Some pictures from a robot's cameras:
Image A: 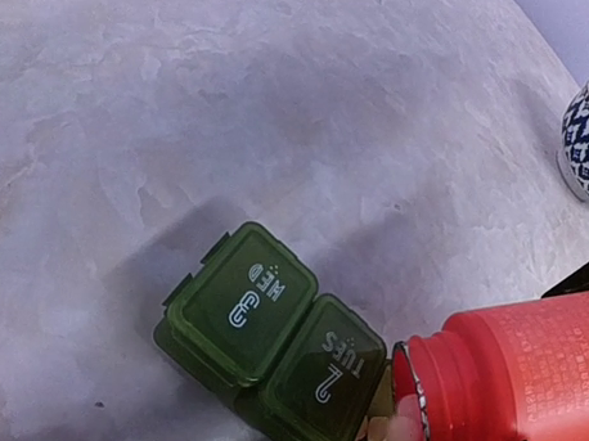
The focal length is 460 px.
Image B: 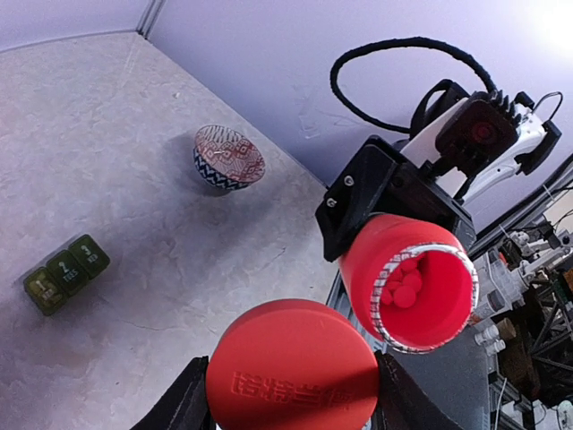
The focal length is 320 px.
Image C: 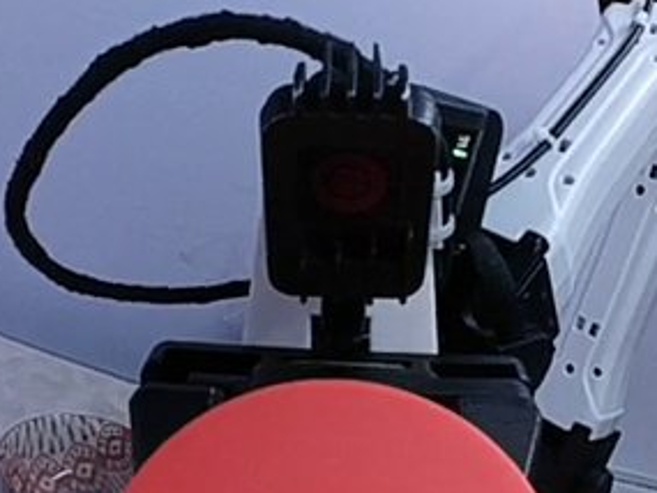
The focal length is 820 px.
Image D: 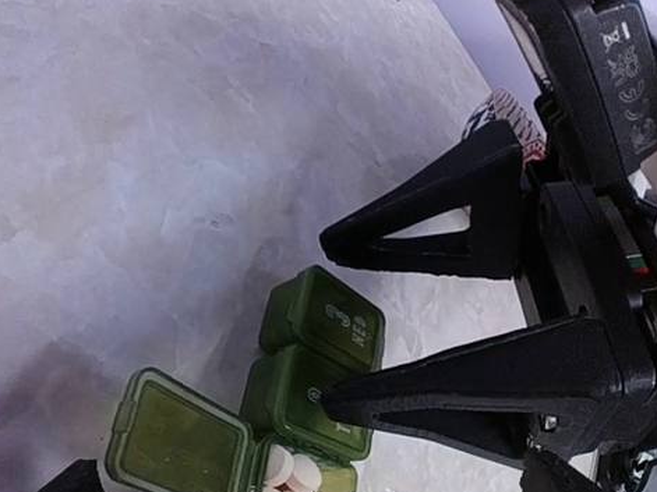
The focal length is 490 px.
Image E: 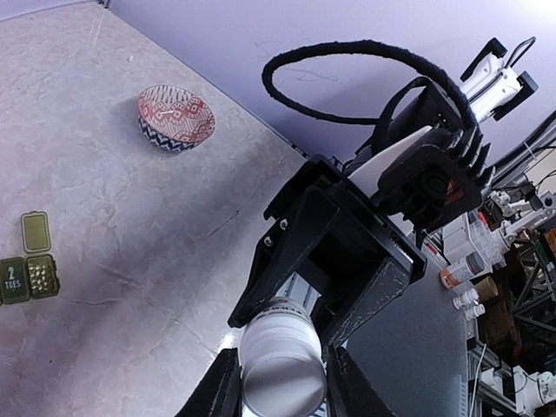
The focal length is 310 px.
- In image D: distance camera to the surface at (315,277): 159 millimeters
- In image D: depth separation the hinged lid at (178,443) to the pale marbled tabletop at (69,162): 32 millimeters
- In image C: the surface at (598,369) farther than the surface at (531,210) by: 140 millimeters
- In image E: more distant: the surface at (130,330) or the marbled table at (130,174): The marbled table at (130,174)
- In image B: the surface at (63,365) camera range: 208 millimeters
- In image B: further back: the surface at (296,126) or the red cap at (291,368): The surface at (296,126)
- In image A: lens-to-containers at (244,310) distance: 112 millimeters
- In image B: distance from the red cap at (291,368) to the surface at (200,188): 402 millimeters
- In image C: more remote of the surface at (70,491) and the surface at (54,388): The surface at (54,388)
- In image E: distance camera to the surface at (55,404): 175 millimeters
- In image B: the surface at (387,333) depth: 113 millimeters
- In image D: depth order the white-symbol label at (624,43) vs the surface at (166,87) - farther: The surface at (166,87)
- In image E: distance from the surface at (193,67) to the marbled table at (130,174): 425 millimeters
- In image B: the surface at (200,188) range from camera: 451 millimeters
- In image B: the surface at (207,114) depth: 585 millimeters
